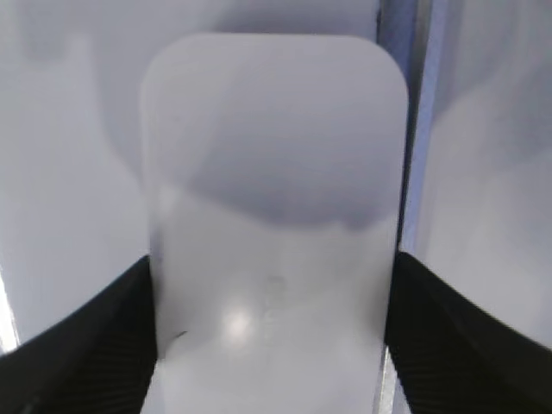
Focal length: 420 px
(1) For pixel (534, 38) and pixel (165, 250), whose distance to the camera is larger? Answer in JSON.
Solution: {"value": "pixel (534, 38)"}
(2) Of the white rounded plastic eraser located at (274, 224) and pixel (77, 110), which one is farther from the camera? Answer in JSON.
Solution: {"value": "pixel (77, 110)"}
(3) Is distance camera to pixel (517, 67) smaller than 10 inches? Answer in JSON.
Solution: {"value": true}
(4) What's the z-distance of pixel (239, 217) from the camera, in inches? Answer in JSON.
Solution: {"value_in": 3.8}
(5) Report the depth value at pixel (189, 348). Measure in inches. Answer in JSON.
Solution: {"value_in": 4.2}
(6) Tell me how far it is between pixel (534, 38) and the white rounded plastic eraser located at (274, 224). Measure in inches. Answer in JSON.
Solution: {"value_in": 4.1}
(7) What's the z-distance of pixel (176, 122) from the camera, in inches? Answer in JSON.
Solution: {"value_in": 3.5}
